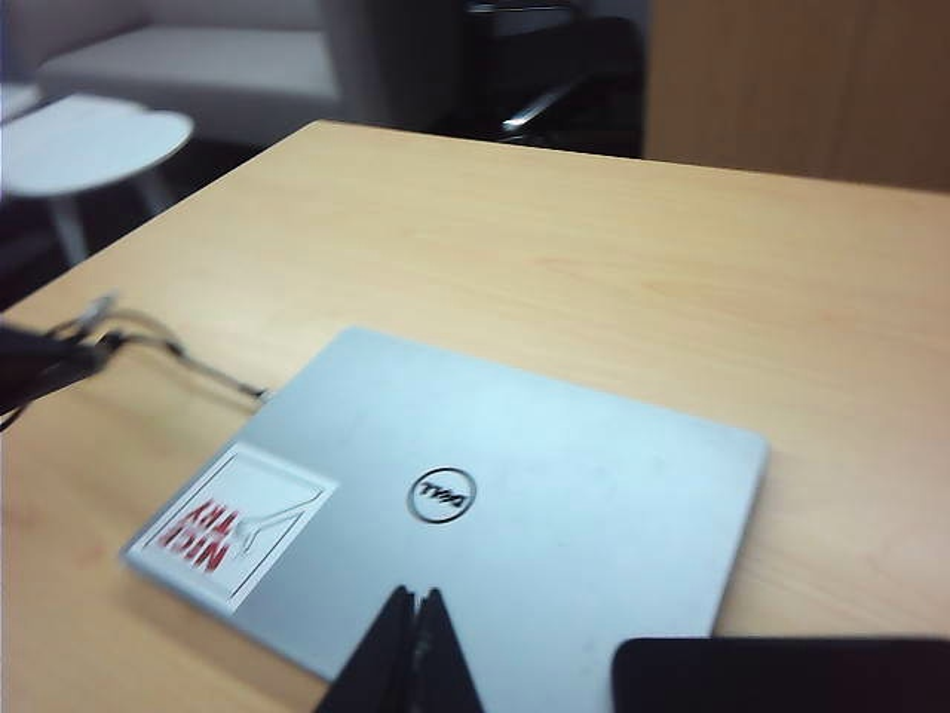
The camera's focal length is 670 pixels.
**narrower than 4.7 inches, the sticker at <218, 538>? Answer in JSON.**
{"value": true}

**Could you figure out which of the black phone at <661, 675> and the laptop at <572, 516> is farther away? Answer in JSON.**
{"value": "laptop"}

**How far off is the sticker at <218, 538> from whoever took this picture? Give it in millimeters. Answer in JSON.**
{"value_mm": 399}

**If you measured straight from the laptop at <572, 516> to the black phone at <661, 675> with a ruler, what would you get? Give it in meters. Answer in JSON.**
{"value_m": 0.099}

